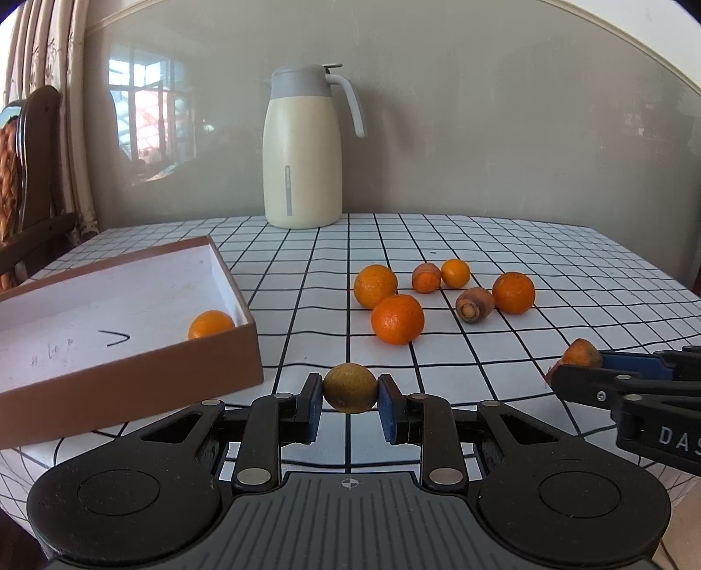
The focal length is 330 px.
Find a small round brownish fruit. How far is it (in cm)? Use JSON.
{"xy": [349, 384], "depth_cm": 13.7}
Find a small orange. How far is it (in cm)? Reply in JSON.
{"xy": [398, 315], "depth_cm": 23.5}
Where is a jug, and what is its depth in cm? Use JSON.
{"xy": [302, 176], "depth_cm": 47.6}
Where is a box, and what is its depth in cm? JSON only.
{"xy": [96, 349], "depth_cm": 22.4}
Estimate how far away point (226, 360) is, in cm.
18.6
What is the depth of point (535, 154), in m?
0.57
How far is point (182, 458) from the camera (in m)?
0.06
